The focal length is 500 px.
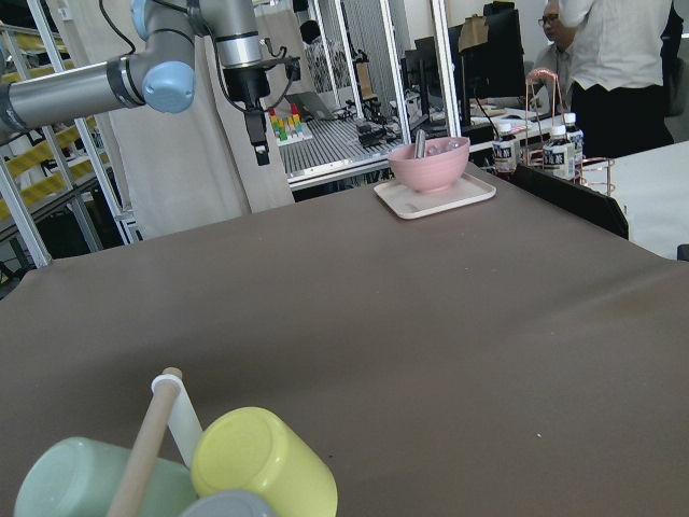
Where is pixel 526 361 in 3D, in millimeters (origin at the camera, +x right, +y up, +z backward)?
(194, -112, -534)

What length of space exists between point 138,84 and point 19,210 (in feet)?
2.64

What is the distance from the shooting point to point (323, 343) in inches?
26.11

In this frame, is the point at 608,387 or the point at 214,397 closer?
the point at 608,387

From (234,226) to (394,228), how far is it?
0.48 metres

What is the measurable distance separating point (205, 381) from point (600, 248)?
23.15 inches

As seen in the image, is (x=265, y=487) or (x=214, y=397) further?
(x=214, y=397)

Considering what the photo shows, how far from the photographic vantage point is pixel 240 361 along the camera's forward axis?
66.6 centimetres

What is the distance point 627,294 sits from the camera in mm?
606

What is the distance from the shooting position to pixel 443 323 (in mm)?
642

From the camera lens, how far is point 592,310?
59.2 centimetres

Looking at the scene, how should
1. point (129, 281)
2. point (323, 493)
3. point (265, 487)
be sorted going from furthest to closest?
1. point (129, 281)
2. point (323, 493)
3. point (265, 487)

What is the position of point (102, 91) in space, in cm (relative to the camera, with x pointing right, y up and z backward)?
(-37.0, 25.3, -75.8)

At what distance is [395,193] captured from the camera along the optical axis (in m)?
1.23

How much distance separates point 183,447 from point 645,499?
33.3 cm

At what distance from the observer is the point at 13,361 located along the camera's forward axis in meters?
0.83

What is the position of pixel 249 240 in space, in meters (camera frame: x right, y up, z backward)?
(-0.224, 0.038, -1.154)

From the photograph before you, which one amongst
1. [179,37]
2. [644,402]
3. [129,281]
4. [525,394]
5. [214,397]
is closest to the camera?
[644,402]

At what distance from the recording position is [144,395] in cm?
64.0

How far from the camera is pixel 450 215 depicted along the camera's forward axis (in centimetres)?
100.4

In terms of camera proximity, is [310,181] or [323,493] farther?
[310,181]

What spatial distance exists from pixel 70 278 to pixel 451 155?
37.06 inches

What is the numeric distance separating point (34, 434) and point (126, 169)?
1.46m
